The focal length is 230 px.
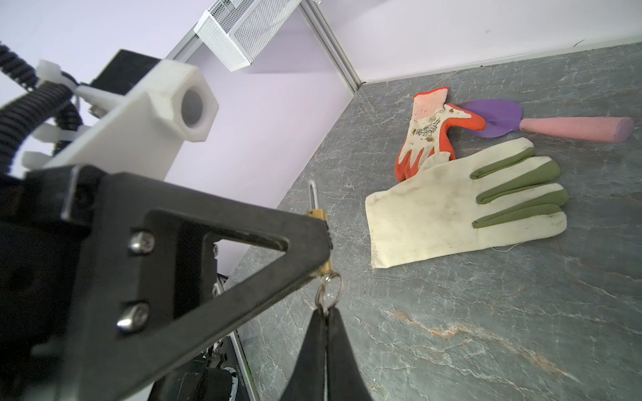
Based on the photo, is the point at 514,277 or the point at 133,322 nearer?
the point at 133,322

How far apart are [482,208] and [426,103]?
0.25 meters

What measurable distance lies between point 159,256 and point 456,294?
0.32m

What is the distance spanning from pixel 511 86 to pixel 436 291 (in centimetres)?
34.8

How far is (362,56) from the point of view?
67.4 cm

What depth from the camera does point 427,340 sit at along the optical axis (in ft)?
0.90

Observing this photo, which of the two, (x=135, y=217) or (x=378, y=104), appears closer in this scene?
(x=135, y=217)

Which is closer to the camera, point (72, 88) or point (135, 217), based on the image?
point (135, 217)

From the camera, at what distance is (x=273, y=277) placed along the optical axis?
0.260 feet

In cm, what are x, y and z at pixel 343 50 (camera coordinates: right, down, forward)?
(5.9, -41.6, 70.0)

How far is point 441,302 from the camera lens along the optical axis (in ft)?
0.94

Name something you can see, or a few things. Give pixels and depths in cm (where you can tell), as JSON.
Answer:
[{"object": "split ring", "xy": [328, 291]}, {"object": "pink handle", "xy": [577, 128], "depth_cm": 26.6}, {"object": "cream-and-green glove", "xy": [461, 211], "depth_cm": 32.0}, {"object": "orange glove", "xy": [429, 128], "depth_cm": 42.5}]

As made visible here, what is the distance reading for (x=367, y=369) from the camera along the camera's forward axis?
0.979 feet

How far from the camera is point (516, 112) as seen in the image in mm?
347

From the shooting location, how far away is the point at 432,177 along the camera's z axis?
0.35 meters

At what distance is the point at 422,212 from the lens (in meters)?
0.36

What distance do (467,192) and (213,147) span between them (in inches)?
22.18

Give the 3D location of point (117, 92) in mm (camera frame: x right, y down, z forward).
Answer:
(-100, -46, 108)
